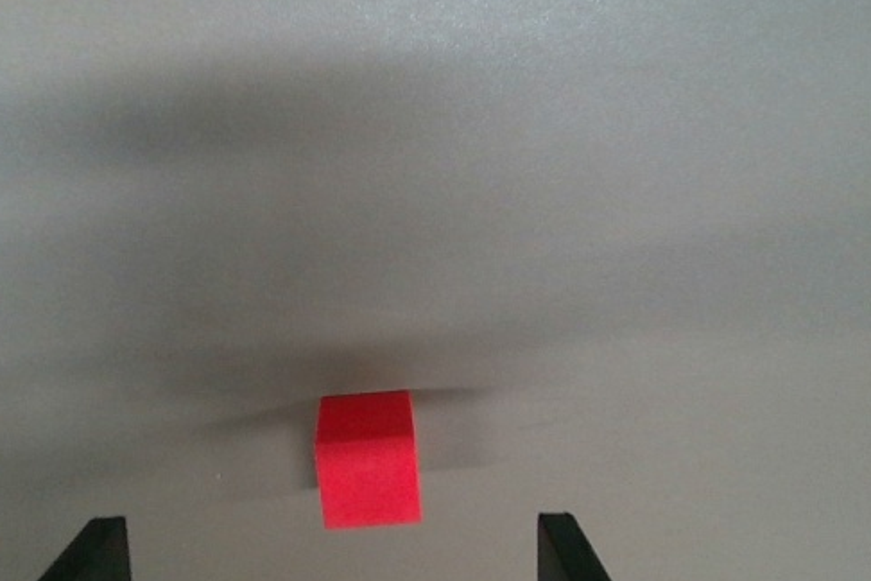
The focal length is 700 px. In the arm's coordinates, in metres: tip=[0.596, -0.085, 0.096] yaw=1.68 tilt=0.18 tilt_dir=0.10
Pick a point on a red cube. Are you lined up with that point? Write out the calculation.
Red cube: pixel (366, 433)
Where the gripper would land: (349, 350)
Gap right in the picture ≈ 0.006 m
Gap up in the picture ≈ -0.020 m
Picture right, in the arm's axes = (cos(yaw), sin(yaw)) = (cos(1.68), sin(1.68)) = (-0.109, 0.994)
Picture up, in the arm's axes = (-sin(yaw), cos(yaw)) = (-0.994, -0.109)
Move = gap right * picture right + gap up * picture up = 0.006 * (-0.109, 0.994) + (-0.020) * (-0.994, -0.109) = (0.019, 0.008) m
New position = tip + move = (0.596, -0.085) + (0.019, 0.008) = (0.615, -0.077) m
Length of the move = sqrt(0.019^2 + 0.008^2) = 0.021 m
Lined up (within 0.02 m)? 0.021 >= 0.02, so no
